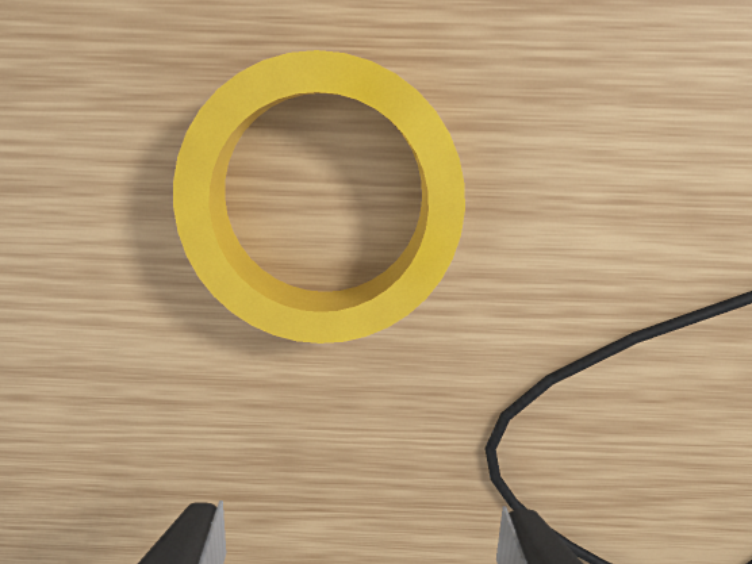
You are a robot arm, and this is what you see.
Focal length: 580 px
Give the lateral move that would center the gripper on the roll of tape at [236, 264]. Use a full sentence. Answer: Measured left/right from the fingertips, the roll of tape at [236, 264] sits 1.8 in left.
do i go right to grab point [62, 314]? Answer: no
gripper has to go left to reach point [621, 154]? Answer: no
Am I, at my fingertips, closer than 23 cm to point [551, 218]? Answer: yes
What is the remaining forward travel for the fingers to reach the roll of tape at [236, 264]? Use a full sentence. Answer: The axial distance from the jaws to the roll of tape at [236, 264] is 4.0 in.
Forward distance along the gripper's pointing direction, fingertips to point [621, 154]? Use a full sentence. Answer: In the pointing direction, the distance still to close between the jaws and point [621, 154] is 4.6 in.
